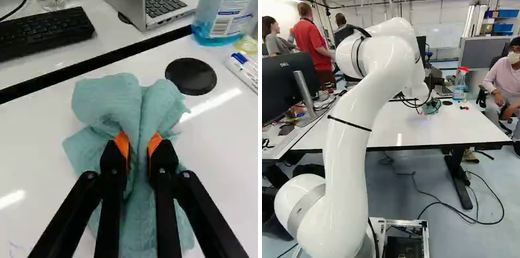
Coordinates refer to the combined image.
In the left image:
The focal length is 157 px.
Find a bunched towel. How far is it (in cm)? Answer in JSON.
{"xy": [110, 102], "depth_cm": 15.9}
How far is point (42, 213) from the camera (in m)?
0.172
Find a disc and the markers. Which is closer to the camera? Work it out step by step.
Disc: at (191, 75), depth ≈ 27.7 cm
Markers: at (256, 81), depth ≈ 25.0 cm
Compare the depths: 25.0 < 27.7
Closer to the camera: markers
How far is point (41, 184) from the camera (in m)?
0.187
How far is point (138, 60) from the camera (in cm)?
30.3
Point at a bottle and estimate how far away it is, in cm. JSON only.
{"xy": [233, 2], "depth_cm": 24.8}
